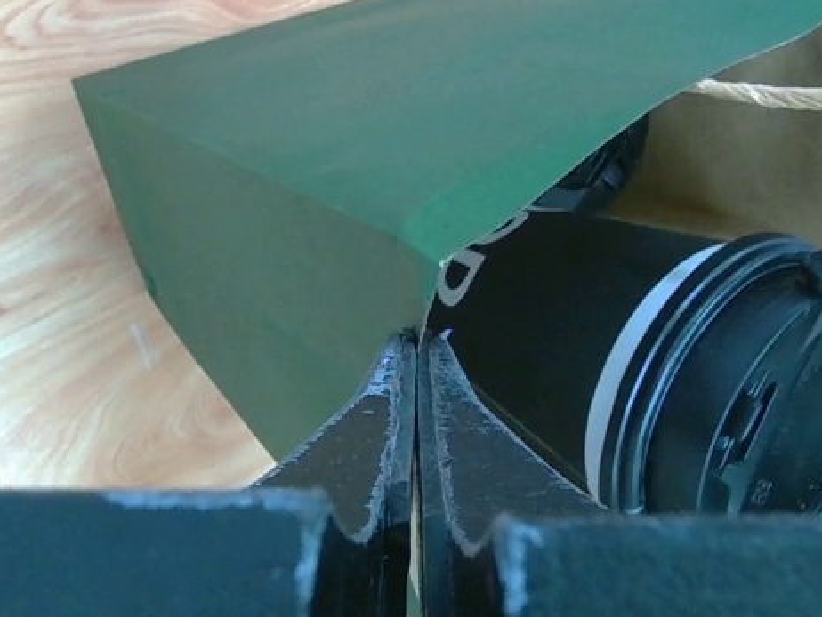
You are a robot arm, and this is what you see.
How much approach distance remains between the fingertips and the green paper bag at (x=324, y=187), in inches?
1.1 inches
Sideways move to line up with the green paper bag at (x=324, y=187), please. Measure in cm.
1.9 centimeters left
